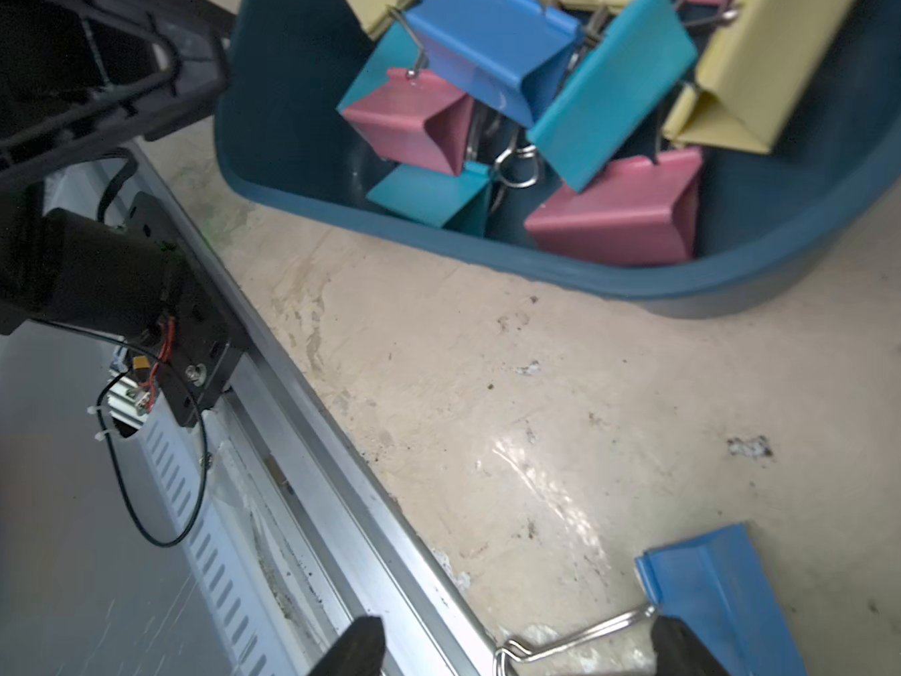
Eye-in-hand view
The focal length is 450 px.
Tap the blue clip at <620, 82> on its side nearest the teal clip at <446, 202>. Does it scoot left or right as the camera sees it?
Right.
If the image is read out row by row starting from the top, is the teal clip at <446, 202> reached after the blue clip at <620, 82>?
Yes.
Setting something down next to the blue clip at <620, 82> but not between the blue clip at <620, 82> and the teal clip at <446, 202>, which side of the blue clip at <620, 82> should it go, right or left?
Right.
